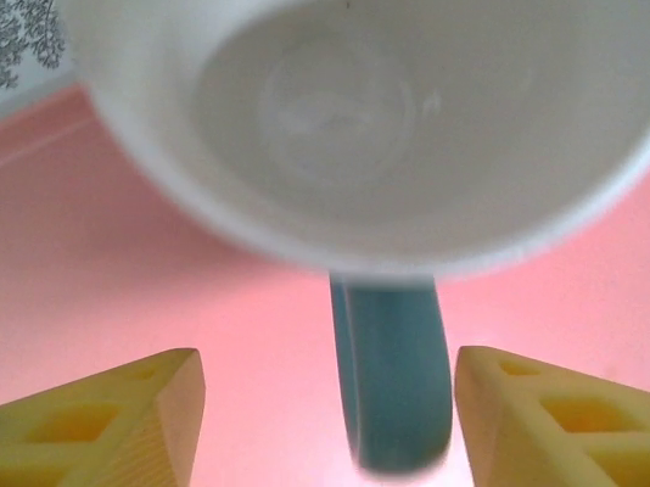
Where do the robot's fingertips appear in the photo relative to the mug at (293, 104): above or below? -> below
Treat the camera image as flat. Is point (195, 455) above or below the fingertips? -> below
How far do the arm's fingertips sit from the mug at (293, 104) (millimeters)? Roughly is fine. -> 82
